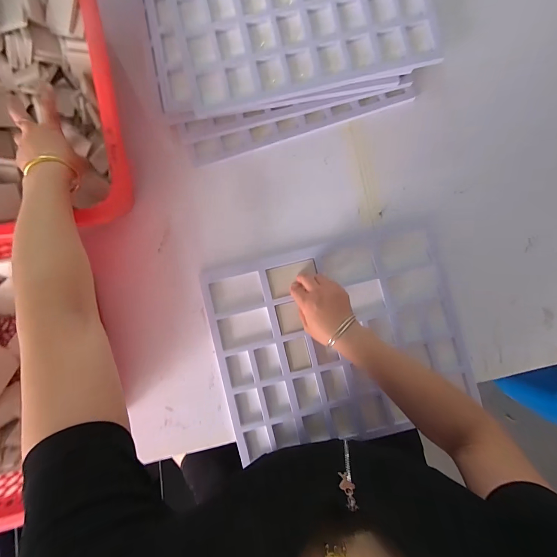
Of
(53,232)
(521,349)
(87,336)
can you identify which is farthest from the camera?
(521,349)

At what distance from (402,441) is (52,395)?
1.984 ft

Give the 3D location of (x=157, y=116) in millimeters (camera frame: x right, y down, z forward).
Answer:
(-209, -279, 527)

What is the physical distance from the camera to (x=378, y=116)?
55.9 centimetres

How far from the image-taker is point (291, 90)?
51.6 cm

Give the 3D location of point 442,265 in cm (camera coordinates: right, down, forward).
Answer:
(29.3, -2.3, 54.5)

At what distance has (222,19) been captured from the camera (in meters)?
0.506

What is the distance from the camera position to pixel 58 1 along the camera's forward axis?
441mm

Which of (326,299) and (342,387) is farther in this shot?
(342,387)

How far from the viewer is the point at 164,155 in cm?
55.0

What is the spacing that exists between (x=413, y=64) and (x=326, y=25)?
0.158m

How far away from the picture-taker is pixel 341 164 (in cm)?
56.4

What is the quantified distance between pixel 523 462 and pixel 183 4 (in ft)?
2.591

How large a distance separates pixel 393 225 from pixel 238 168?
29.9 centimetres

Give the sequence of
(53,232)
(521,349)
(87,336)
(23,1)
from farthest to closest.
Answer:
(521,349) → (23,1) → (53,232) → (87,336)

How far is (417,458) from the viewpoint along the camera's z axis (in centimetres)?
58.6

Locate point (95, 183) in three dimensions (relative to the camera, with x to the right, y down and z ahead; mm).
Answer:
(-306, -159, 510)

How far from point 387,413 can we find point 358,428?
5.6 centimetres

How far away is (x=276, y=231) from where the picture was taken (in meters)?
0.555

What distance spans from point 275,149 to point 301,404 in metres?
0.453

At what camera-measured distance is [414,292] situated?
21.48 inches

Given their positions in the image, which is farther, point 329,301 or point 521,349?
point 521,349

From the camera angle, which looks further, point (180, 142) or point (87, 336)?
point (180, 142)
